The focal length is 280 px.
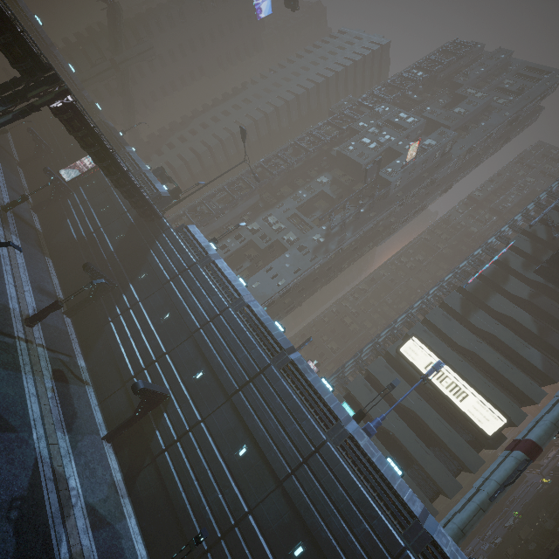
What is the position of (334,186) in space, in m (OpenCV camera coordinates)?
(9.52, -15.96, 47.97)

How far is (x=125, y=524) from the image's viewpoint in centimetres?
1603

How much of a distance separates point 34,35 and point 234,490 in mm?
60235

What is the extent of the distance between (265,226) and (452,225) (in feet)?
167

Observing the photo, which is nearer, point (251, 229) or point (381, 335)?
point (381, 335)

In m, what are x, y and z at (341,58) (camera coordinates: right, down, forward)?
(15.45, -54.76, 69.12)

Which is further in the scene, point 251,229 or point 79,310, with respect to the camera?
point 251,229

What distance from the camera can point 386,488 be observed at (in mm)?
16000

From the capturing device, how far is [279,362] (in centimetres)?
2056

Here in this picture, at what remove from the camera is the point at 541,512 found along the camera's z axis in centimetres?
3372

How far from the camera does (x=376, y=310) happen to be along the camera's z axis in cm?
6162

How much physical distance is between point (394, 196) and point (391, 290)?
26.2 m

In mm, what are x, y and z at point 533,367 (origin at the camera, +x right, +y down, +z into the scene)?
(25220, 8725, 27781)

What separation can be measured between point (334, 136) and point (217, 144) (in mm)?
25137

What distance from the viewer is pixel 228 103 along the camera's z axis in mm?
67188

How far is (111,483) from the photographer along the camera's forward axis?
17.1m

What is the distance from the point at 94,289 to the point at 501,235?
53845mm

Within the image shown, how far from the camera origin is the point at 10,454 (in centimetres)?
1298

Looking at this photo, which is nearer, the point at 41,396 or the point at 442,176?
the point at 41,396

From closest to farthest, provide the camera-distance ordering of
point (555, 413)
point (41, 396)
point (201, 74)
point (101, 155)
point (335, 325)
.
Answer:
point (41, 396)
point (555, 413)
point (101, 155)
point (335, 325)
point (201, 74)

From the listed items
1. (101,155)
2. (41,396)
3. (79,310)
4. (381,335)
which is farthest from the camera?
(381,335)

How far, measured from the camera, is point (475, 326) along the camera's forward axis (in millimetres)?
30297

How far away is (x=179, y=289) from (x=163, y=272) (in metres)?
2.80
